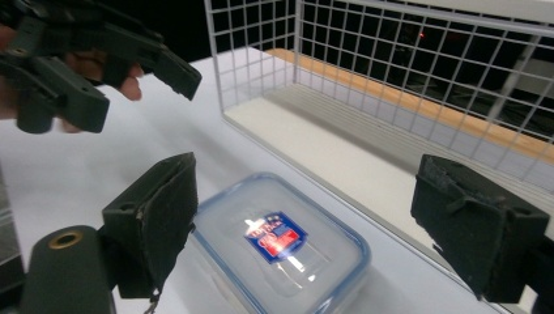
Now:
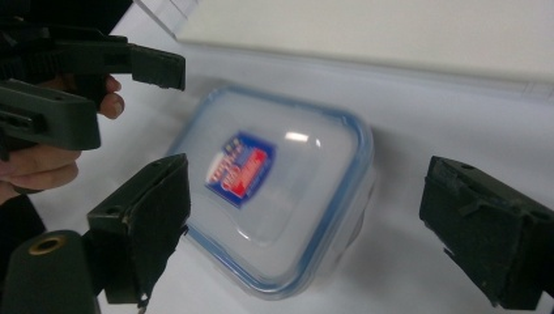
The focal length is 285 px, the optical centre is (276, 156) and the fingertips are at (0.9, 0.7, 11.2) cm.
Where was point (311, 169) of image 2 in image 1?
[328, 260]
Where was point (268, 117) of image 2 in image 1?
[304, 213]
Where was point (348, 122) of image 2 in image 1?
[357, 241]
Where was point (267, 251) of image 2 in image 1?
[283, 303]
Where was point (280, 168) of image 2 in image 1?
[306, 249]
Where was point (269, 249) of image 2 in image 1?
[285, 302]
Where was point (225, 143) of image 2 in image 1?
[267, 214]
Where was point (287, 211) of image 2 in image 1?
[305, 281]
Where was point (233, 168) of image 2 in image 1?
[270, 234]
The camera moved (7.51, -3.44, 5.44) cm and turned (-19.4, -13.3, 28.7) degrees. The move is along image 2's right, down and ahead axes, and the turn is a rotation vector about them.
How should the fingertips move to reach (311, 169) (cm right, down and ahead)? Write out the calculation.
Same point in image 1: (328, 260)
Lens distortion: small
Corrected for the turn = (328, 260) rotated by (19.4, 13.3, -28.7) degrees = (417, 112)
Disparity in x = 417 − 311 = 106 px
Pixels from centre = 417 − 276 = 141 px
Depth = (focal length × move right − pixels from centre × move ahead) ÷ disparity = (285 × 7.51 − 141 × 5.44) ÷ 106 = (2140.35 − 767.04) ÷ 106 = 1373.31 ÷ 106 = 13.0 cm
Right of the camera = (x − centre x) × depth ÷ focal length = (311 − 276) × 13.0 ÷ 285 = 1.6 cm
Down from the camera = (y − centre y) × depth ÷ focal length = (169 − 156) × 13.0 ÷ 285 = 0.6 cm
From the fingertips = (right, down, depth) − fingertips = (1.6, 0.6, 13.0) − (0.9, 0.7, 11.2) = (0.7, -0.1, 1.8) cm
Between the fingers? no
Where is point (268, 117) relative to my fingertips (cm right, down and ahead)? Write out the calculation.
Same point in image 1: (304, 213)
Lens distortion: small
Corrected for the turn = (304, 213) rotated by (19.4, 13.3, -28.7) degrees = (373, 81)
Disparity in x = 373 − 268 = 105 px
Pixels from centre = 373 − 276 = 97 px
Depth = (focal length × move right − pixels from centre × move ahead) ÷ disparity = (285 × 7.51 − 97 × 5.44) ÷ 105 = (2140.35 − 527.68) ÷ 105 = 1612.67 ÷ 105 = 15.4 cm
Right of the camera = (x − centre x) × depth ÷ focal length = (268 − 276) × 15.4 ÷ 285 = -0.4 cm
Down from the camera = (y − centre y) × depth ÷ focal length = (117 − 156) × 15.4 ÷ 285 = -2.1 cm
From the fingertips = (right, down, depth) − fingertips = (-0.4, -2.1, 15.4) − (0.9, 0.7, 11.2) = (-1.3, -2.8, 4.2) cm
Between the fingers? no
